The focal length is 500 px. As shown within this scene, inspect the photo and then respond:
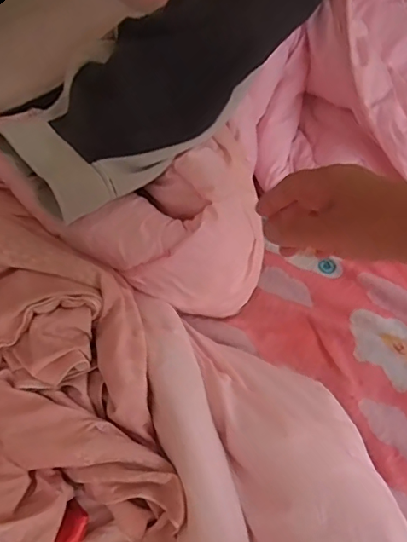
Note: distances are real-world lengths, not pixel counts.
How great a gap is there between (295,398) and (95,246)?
0.31 meters

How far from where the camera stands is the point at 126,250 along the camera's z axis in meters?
0.62

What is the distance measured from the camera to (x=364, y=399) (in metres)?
0.65

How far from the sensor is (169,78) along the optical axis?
0.62 metres

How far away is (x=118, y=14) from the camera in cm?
82.3

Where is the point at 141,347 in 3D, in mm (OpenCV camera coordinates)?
(-74, 93, 605)

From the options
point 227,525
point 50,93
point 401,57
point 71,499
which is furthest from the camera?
point 50,93

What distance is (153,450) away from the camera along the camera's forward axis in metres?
0.56

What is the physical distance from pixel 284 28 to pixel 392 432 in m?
0.52

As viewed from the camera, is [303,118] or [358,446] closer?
[358,446]

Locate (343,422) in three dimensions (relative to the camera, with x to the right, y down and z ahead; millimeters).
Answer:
(173, 188, 595)

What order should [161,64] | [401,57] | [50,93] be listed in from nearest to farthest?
[161,64]
[401,57]
[50,93]

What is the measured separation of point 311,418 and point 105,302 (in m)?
0.28

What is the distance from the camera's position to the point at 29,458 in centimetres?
56.8

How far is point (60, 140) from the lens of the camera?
666mm

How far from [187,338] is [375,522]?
0.31 m

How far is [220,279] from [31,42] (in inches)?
19.38

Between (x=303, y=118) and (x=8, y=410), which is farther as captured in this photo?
(x=303, y=118)

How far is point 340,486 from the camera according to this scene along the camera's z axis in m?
0.51

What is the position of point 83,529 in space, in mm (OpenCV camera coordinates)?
(-136, 294, 552)

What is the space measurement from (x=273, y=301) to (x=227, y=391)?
18.6cm

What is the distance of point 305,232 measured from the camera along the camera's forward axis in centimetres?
35.3

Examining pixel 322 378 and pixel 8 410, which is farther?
pixel 322 378
